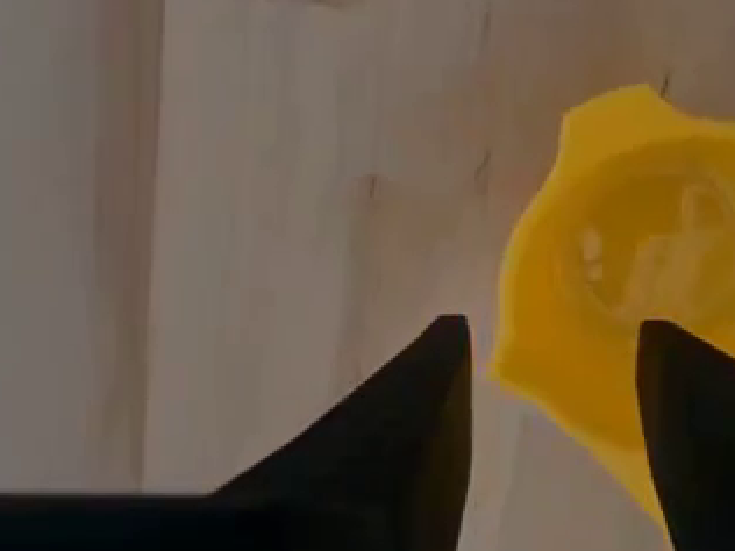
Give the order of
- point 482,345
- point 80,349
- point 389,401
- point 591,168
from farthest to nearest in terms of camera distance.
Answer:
point 80,349 > point 482,345 > point 591,168 > point 389,401

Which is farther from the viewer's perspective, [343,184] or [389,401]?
[343,184]

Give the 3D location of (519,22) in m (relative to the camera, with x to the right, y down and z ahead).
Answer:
(0.032, -0.053, 0.152)

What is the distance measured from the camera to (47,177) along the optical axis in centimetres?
18.7

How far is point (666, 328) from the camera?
0.097 meters

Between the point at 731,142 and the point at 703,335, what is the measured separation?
40 millimetres

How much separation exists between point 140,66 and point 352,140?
49 millimetres

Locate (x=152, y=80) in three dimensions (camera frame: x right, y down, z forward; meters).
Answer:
(-0.046, -0.043, 0.174)

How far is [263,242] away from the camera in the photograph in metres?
0.181

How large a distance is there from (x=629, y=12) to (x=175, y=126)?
103mm

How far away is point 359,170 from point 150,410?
8.3 cm

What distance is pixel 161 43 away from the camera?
171 mm

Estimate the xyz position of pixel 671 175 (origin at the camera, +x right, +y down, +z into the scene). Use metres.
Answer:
(0.057, -0.019, 0.134)

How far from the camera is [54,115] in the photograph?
0.182 m

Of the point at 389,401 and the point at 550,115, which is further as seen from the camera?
the point at 550,115

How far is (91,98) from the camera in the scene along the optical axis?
179 mm

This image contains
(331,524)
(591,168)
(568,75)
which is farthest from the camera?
(568,75)

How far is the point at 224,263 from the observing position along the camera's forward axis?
185 millimetres

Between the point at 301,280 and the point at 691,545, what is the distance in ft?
0.381

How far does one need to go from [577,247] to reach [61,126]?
119 millimetres

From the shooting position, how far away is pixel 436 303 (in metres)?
0.177

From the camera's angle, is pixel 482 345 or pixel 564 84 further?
pixel 482 345

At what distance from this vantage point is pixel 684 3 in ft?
0.471
